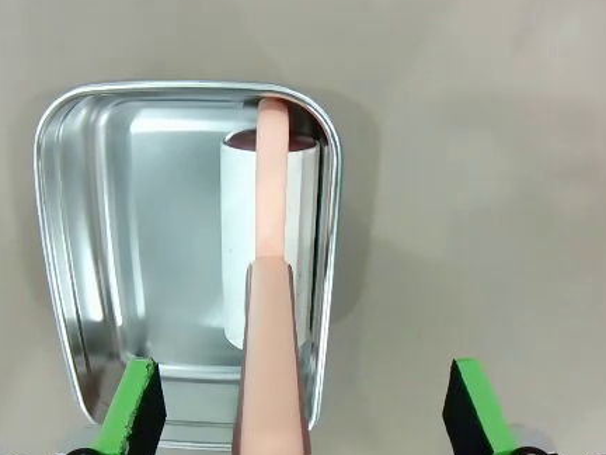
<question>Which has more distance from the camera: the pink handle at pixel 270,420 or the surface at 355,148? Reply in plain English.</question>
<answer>Of the surface at 355,148 and the pink handle at pixel 270,420, the one with the larger depth is the surface at 355,148.</answer>
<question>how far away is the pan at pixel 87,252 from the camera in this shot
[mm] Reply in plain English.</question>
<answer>The estimated depth of the pan at pixel 87,252 from the camera is 246 mm.</answer>
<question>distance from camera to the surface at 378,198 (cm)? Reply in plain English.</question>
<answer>In camera coordinates, the surface at 378,198 has a depth of 26.6 cm.</answer>
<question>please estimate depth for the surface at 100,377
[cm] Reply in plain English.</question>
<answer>The estimated depth of the surface at 100,377 from the camera is 25.8 cm.</answer>
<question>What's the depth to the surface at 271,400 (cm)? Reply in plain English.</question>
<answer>The surface at 271,400 is at a depth of 12.7 cm.</answer>
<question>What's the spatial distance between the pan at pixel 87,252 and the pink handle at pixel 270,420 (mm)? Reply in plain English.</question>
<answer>The 3D distance between the pan at pixel 87,252 and the pink handle at pixel 270,420 comes to 166 mm.</answer>
